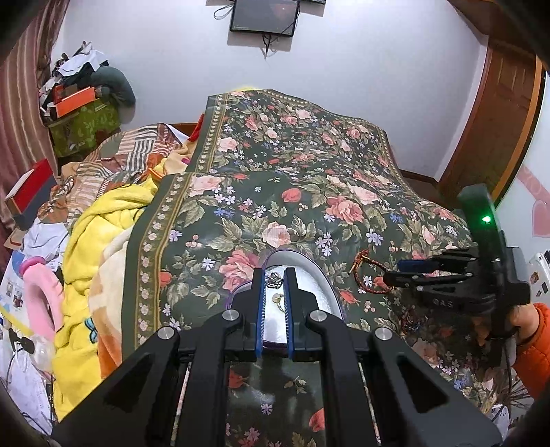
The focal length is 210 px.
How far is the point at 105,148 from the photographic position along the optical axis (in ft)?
2.276

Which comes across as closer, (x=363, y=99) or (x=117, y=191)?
(x=117, y=191)

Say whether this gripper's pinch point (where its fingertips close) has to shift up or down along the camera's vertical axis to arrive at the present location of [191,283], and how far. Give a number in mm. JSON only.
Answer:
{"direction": "down", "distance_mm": 27}

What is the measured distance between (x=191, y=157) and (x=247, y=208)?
0.978 ft

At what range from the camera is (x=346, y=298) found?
0.690 ft

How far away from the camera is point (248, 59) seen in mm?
1073

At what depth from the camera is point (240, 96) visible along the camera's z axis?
0.604 meters

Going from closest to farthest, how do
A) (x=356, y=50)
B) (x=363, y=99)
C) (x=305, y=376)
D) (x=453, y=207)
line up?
(x=305, y=376) < (x=356, y=50) < (x=363, y=99) < (x=453, y=207)

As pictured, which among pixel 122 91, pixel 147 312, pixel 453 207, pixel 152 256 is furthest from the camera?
pixel 453 207

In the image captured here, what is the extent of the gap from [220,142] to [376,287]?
18.53 inches

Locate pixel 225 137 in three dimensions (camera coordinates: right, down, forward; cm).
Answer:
(-12.9, -21.7, 50.5)

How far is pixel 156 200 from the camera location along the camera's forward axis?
282 mm

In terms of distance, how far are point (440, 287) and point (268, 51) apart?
4.869ft

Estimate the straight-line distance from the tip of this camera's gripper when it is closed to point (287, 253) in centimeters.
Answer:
7.3

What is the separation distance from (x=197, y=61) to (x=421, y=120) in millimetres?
1888

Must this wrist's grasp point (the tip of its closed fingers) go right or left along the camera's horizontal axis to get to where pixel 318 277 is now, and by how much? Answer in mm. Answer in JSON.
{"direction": "right", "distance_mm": 40}

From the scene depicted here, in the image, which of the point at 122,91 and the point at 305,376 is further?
the point at 122,91

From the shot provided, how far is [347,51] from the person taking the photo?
1.046 meters

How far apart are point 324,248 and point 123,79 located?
156.4cm

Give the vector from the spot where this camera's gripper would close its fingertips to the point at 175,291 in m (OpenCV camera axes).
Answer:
(-0.099, 0.035, 0.056)

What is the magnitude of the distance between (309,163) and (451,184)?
6.873 ft

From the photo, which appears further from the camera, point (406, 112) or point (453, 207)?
point (453, 207)

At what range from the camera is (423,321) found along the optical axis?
0.196 m

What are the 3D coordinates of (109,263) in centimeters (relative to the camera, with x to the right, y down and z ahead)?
(-21.6, 5.5, 20.7)

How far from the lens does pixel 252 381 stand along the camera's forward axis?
13.6cm

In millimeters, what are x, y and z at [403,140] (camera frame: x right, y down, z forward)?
(1168, -748, 1579)

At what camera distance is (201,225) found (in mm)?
244
